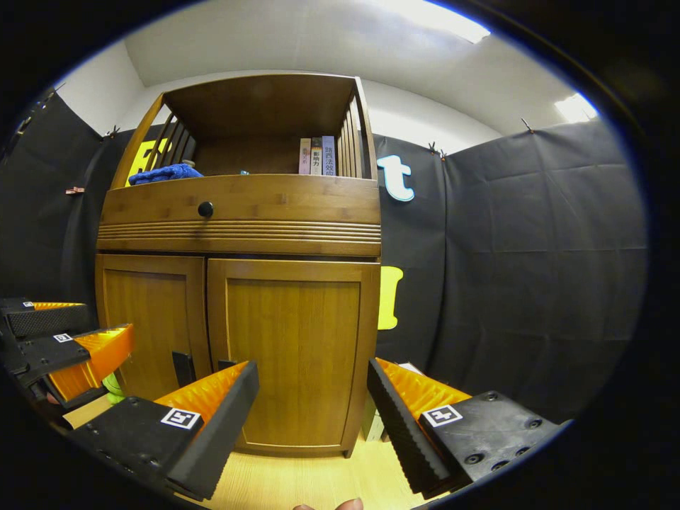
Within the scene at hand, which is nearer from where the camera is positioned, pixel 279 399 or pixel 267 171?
pixel 279 399

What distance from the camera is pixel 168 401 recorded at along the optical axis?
2.42 inches

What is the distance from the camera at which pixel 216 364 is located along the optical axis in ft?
0.968

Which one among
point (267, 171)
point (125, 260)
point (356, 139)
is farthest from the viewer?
point (267, 171)

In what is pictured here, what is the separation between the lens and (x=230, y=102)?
48.2cm

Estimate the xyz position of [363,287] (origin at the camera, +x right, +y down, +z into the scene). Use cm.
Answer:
(3.8, 5.9, 35.6)

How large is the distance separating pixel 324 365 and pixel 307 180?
1.161ft

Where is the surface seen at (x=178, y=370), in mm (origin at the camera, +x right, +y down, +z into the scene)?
(-249, 209, 247)

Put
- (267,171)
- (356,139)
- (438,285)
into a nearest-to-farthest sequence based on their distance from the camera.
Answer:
(356,139), (267,171), (438,285)

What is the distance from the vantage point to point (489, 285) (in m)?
0.871

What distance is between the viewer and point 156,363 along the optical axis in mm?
271

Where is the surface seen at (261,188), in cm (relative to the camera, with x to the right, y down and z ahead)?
(-12.5, -12.4, 34.0)

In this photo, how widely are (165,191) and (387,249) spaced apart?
897 mm

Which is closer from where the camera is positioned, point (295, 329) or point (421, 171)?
point (295, 329)

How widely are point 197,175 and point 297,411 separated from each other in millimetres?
571

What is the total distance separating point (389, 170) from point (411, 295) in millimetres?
711

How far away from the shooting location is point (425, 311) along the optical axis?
3.508 feet

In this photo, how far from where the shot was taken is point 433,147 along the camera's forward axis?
1.239 meters

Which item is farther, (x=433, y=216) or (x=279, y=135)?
(x=433, y=216)

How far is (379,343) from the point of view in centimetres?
98.9

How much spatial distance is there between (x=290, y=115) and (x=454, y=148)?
1244 millimetres

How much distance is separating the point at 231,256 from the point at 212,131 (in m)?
0.670

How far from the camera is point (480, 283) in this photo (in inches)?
36.06
